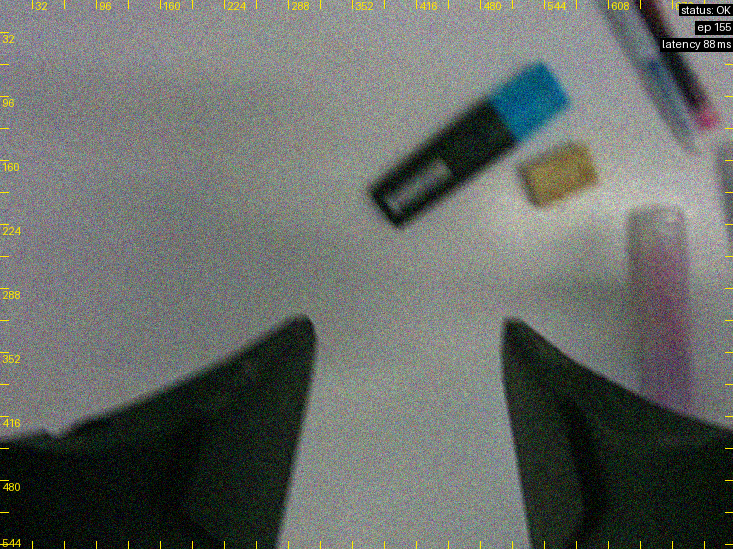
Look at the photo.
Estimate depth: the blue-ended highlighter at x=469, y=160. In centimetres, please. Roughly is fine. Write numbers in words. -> twenty-five centimetres
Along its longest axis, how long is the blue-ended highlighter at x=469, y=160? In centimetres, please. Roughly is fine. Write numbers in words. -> eleven centimetres
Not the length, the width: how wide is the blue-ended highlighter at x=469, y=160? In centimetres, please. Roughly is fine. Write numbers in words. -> three centimetres
